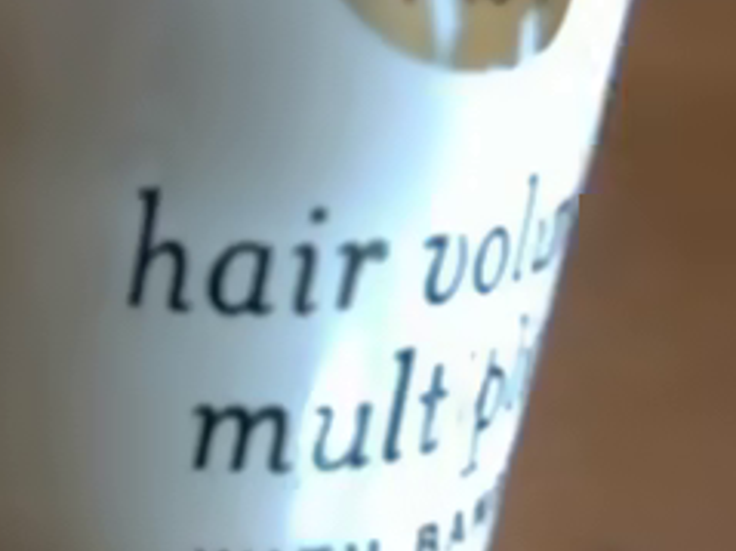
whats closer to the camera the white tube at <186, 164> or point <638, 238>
the white tube at <186, 164>

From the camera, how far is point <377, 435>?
roughly 65 mm

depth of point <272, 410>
roughly 62 mm

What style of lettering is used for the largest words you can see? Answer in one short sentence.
The largest words are in dark, slanted lowercase serif letters.

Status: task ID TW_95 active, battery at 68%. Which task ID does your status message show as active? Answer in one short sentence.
The active task ID is TW_95.

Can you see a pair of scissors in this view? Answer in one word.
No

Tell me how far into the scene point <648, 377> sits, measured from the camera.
roughly 638 mm

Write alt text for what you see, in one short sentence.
A blurry close-up of a shiny white hair product container with dark text against a brown background.

